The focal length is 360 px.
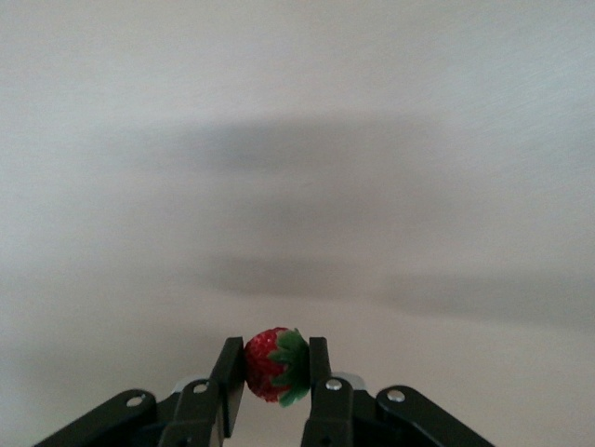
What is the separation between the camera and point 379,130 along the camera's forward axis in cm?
21.8

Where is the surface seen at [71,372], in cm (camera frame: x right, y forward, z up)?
(-22.7, 35.4, -14.6)

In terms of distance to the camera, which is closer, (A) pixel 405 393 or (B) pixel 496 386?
(A) pixel 405 393

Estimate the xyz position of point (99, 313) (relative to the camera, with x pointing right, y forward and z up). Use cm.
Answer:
(-18.2, 32.3, -8.0)

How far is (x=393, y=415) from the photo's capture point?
3.97 inches

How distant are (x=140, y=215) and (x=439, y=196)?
220 millimetres

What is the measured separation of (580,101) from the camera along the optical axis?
18.7cm

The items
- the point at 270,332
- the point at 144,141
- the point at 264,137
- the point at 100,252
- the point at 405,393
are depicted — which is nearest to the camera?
the point at 405,393

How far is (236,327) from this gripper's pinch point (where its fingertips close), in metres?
0.131

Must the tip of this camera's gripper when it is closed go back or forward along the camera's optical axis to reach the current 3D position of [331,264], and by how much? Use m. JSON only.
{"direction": "forward", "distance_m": 0.087}

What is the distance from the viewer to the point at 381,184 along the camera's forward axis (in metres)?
0.227

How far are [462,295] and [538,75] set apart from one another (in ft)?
0.438

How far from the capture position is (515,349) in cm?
23.2

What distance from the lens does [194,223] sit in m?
0.271

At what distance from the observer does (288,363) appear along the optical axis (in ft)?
0.468

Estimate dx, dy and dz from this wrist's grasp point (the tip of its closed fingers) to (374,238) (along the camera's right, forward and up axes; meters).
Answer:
(0.060, 0.074, 0.051)

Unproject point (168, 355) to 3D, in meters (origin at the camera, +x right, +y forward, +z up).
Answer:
(-0.115, 0.314, -0.114)

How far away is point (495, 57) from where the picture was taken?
191 millimetres

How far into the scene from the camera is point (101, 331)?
328 millimetres

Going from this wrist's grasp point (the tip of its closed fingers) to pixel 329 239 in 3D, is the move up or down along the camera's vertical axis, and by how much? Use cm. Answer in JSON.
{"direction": "up", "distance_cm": 5.0}

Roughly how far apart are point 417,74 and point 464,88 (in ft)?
0.087

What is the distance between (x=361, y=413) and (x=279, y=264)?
6.27 inches

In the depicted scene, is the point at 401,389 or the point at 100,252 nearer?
the point at 401,389

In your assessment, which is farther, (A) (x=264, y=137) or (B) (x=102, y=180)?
(B) (x=102, y=180)

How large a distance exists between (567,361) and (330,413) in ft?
0.679

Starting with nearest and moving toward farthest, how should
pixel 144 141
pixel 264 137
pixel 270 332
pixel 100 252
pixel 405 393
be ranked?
pixel 405 393
pixel 270 332
pixel 264 137
pixel 144 141
pixel 100 252

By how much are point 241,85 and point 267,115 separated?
26mm
